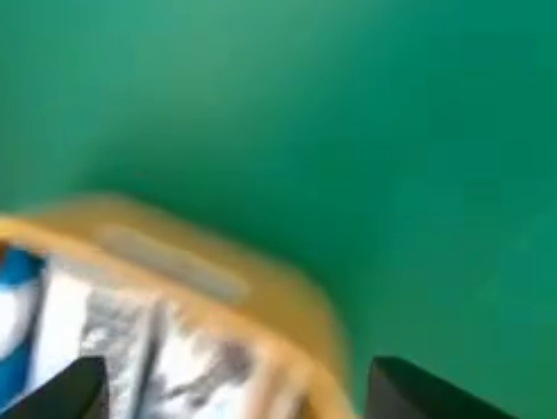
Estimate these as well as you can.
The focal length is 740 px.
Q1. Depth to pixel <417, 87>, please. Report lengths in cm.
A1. I'd estimate 17.6 centimeters.

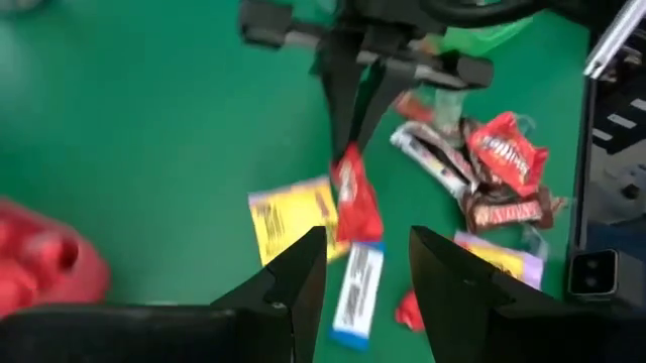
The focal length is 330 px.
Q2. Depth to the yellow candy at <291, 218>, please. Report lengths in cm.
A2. I'd estimate 29.3 centimeters.

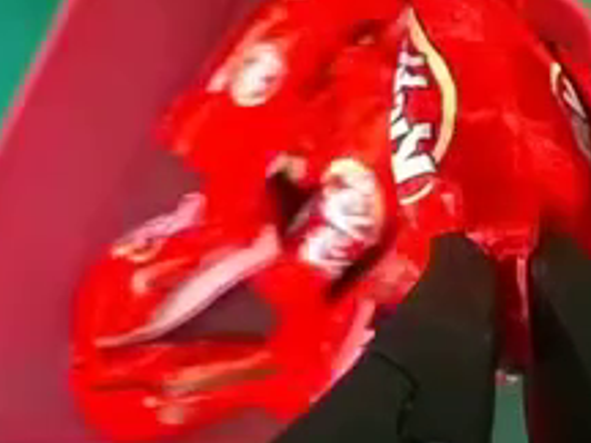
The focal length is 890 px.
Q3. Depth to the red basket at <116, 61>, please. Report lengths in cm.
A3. I'd estimate 24.4 centimeters.

